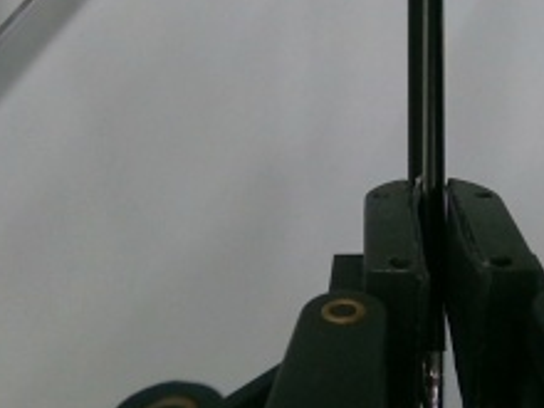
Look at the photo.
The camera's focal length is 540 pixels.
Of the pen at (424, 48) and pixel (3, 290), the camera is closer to the pen at (424, 48).
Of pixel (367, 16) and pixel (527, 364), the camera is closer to pixel (527, 364).
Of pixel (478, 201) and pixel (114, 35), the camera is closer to pixel (478, 201).
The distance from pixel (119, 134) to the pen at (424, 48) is 12 centimetres.
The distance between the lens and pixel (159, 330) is 17 centimetres.
